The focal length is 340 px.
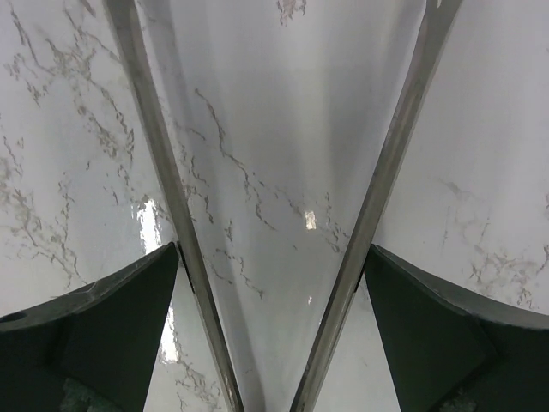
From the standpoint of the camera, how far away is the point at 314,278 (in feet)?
0.523

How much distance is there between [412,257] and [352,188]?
4.5 cm

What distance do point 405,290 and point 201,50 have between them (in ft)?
0.398

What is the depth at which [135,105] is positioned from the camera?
0.467ft

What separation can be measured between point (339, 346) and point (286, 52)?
13.9 cm

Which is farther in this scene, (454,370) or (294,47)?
(294,47)

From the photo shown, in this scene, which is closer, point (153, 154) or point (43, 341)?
point (43, 341)

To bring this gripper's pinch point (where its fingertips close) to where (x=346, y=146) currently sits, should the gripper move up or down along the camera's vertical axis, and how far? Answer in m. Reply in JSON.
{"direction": "up", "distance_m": 0.048}

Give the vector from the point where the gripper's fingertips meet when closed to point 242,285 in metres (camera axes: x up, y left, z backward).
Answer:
(-0.016, 0.012, -0.009)

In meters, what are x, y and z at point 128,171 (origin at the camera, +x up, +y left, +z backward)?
(0.016, 0.064, -0.147)

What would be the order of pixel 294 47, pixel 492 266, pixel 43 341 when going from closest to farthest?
1. pixel 43 341
2. pixel 294 47
3. pixel 492 266

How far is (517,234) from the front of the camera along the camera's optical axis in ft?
0.524

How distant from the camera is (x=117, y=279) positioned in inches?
4.05

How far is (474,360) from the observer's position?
0.069 meters

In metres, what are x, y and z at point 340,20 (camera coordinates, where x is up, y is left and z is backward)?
(0.078, -0.028, -0.140)

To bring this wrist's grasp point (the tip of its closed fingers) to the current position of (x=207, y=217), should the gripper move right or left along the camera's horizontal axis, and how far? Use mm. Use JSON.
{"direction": "left", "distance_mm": 28}

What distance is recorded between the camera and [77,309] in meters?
0.079

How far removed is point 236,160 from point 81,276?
0.090 m

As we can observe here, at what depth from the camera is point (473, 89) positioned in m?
0.147

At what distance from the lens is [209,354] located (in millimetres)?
164

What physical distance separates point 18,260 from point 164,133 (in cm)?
9.0

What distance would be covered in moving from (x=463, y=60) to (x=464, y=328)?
4.83 inches

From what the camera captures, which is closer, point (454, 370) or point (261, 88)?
point (454, 370)

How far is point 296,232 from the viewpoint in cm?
15.5

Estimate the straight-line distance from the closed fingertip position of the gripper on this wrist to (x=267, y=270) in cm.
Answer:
1.3

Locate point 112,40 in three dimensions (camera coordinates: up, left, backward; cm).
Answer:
(6.9, 6.6, -13.8)

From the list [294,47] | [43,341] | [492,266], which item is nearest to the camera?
[43,341]
